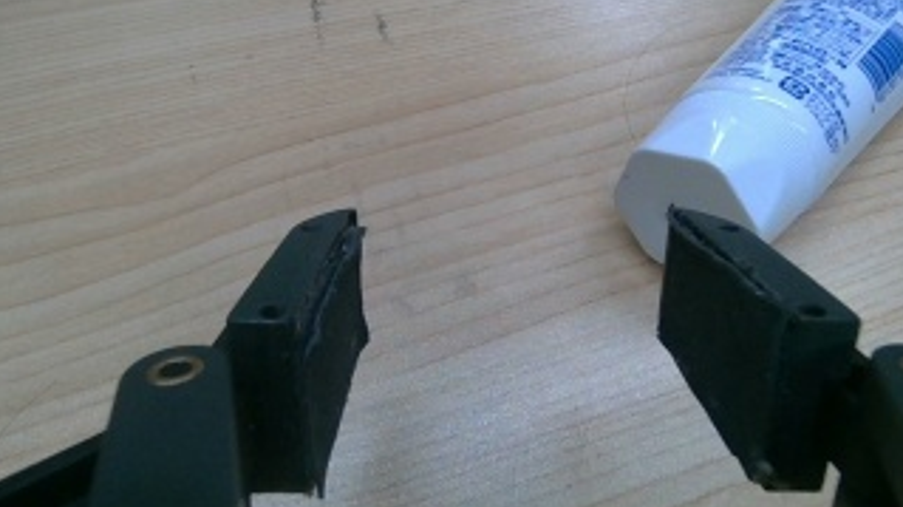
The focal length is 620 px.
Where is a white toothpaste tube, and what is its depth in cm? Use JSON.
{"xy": [867, 21], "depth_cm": 16.3}
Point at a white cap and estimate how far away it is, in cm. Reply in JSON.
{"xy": [726, 162], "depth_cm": 12.8}
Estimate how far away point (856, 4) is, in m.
0.169
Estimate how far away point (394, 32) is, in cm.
20.8
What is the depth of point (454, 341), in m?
0.149
